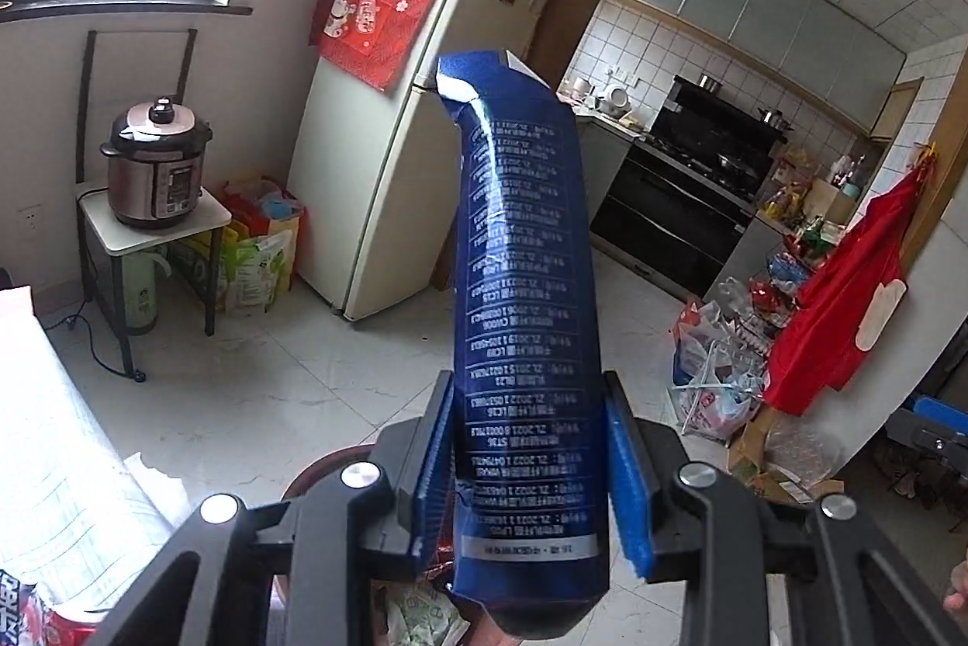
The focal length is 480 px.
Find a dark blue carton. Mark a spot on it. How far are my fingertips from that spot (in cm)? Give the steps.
Where the fingertips would meet: pixel (527, 394), depth ≈ 13.1 cm
Dark blue carton: pixel (520, 315), depth ≈ 10.9 cm
Ahead = object depth − fingertip depth = 10.9 − 13.1 = -2.2 cm
Right of the fingertips ≈ -0.1 cm
Down from the fingertips ≈ -2.4 cm
Straight-line distance = √(ahead² + right² + down²) = √((-2.2)² + (-0.1)² + (-2.4)²) = 3.3 cm
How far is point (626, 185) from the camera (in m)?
3.062
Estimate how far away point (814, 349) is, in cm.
145.6
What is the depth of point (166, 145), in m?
0.821
